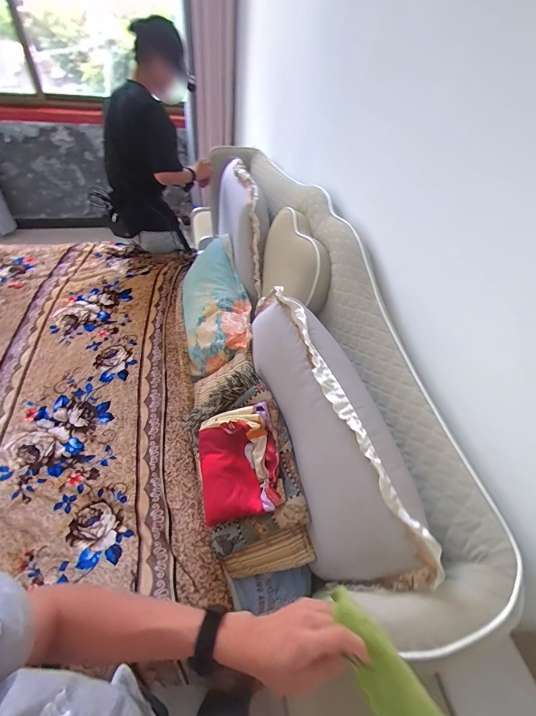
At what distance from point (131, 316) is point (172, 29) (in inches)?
50.89

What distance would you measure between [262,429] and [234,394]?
154mm

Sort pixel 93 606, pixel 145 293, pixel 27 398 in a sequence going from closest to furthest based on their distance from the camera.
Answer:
pixel 93 606, pixel 27 398, pixel 145 293

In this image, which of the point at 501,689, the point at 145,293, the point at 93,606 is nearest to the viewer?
the point at 93,606

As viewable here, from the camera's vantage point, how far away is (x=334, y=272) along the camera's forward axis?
100.3 centimetres

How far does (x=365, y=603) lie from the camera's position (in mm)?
655

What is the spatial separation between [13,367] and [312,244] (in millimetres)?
1135

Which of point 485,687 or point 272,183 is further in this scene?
point 272,183

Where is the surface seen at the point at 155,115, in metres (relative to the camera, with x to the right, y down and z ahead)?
(-0.517, -1.116, 1.541)

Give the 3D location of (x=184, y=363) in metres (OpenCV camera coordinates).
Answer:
(-0.323, 0.023, 1.291)

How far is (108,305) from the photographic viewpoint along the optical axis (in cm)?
151.0

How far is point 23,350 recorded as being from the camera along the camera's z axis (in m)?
1.261

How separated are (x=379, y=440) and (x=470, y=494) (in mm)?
185

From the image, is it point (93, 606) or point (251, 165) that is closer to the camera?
point (93, 606)

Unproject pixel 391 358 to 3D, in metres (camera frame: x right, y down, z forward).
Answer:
(0.301, 0.002, 0.815)

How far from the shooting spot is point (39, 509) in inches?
36.33

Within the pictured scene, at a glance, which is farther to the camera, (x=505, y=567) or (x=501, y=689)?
(x=501, y=689)

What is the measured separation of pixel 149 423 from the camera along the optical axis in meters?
1.134

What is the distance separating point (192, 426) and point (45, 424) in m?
0.480

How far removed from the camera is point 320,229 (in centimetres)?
110.3

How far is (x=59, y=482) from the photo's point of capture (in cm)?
97.5

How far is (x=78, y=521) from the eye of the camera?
92.1 centimetres

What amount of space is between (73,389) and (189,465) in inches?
20.29
